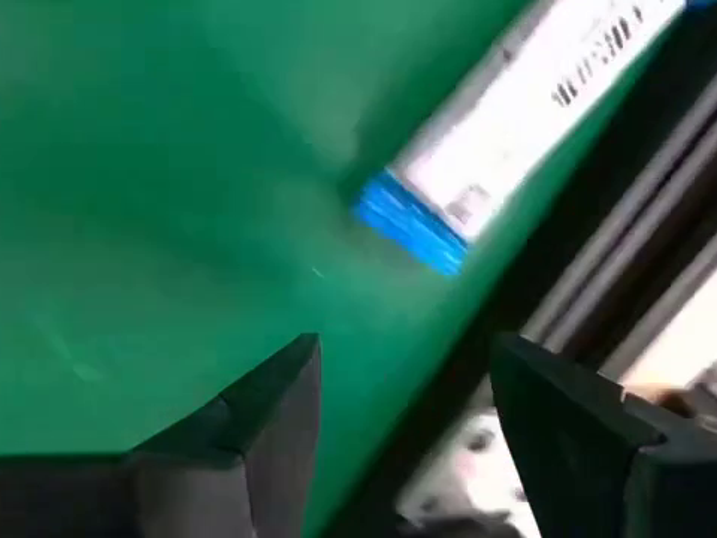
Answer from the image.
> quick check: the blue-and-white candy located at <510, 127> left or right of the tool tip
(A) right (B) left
A
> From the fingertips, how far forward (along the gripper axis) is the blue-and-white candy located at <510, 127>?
0.017m
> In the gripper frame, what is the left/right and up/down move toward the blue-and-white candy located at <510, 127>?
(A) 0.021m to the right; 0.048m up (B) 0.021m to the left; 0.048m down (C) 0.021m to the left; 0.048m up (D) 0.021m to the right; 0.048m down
A
